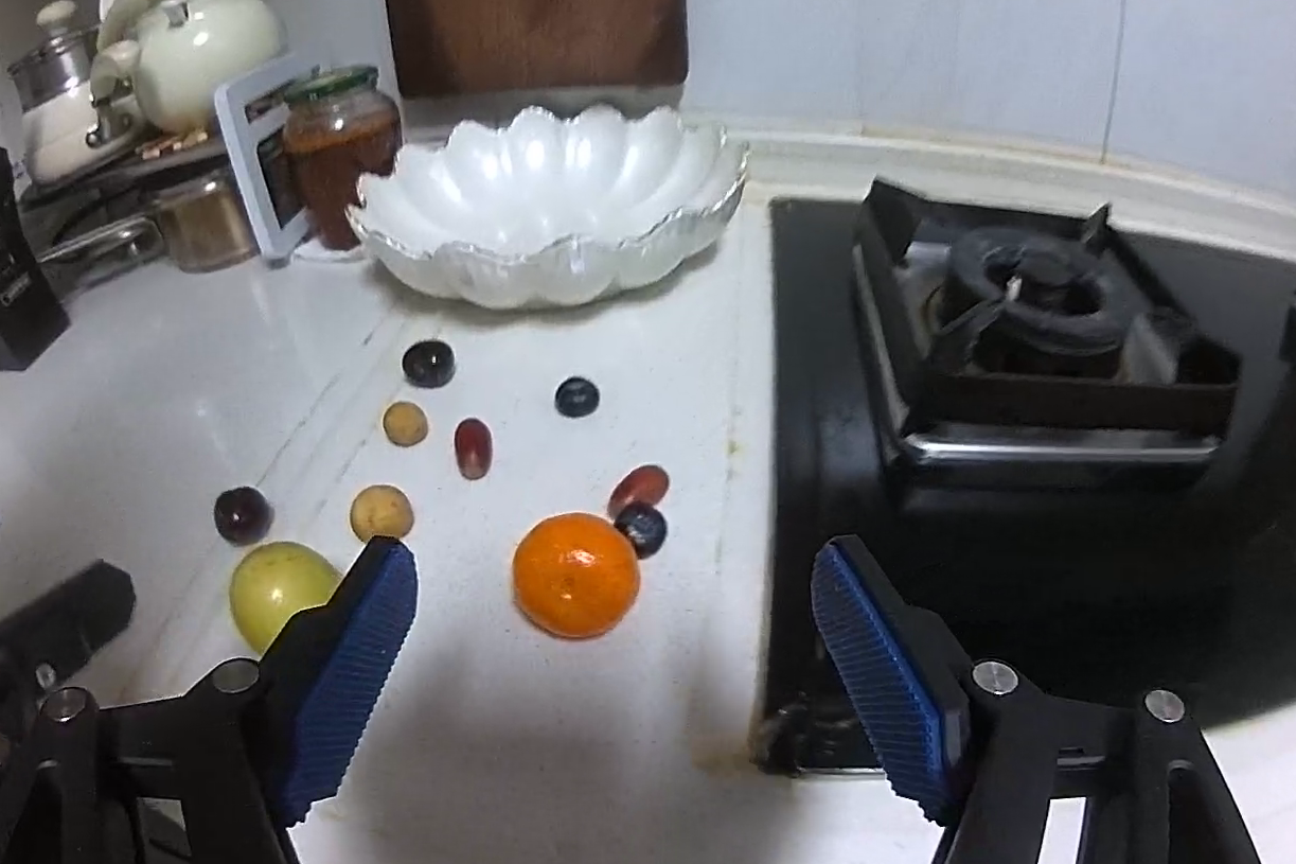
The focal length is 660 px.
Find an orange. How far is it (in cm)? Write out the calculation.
Location: (572, 569)
Opposite edges: (513, 575), (639, 575)
Size in pixels = 639 - 513 = 126 px
True size ≈ 4.4 cm
Depth = focal length * true size / size in pixels = 660 * 4.4 / 126 = 23.0 cm
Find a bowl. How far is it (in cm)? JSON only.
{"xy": [543, 210], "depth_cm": 51.8}
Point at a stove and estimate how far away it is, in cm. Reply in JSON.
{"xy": [1143, 464], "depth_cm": 24.3}
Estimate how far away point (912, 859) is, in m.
0.142
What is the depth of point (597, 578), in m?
0.210
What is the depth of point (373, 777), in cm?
18.1
